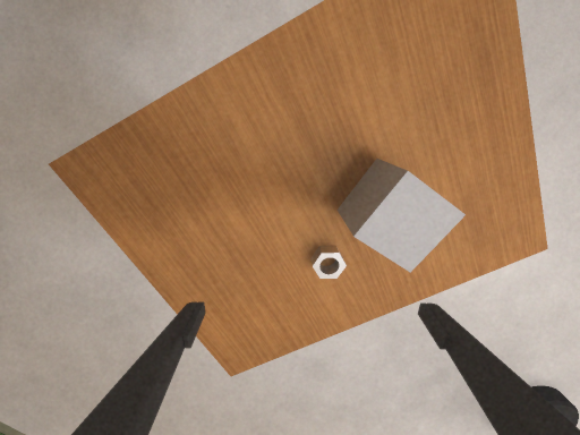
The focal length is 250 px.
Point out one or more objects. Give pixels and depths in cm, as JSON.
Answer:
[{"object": "block", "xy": [398, 214], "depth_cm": 16.1}, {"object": "nut", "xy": [330, 269], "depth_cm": 22.8}]

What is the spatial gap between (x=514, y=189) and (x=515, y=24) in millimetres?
121

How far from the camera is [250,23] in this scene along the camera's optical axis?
0.541 ft

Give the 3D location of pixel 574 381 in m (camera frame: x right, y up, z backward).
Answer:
(0.344, -0.198, -0.306)

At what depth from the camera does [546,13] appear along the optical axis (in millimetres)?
169

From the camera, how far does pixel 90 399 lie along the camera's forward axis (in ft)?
0.94

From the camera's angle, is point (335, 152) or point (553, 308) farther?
point (553, 308)

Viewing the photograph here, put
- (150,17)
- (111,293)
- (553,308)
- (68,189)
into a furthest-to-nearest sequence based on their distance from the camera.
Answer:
1. (553,308)
2. (111,293)
3. (68,189)
4. (150,17)

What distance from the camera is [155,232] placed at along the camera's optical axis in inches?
8.46

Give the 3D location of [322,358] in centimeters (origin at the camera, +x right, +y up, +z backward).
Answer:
(3.5, -15.4, -27.6)

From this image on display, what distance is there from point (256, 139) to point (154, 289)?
0.547 ft

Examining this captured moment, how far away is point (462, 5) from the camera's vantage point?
16.5cm

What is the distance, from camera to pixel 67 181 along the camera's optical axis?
197mm

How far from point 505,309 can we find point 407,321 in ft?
0.34

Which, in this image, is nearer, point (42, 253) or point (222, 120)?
point (222, 120)

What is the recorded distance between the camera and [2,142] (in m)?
0.18

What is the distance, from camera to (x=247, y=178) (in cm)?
20.1

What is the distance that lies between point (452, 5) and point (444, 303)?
0.25 m
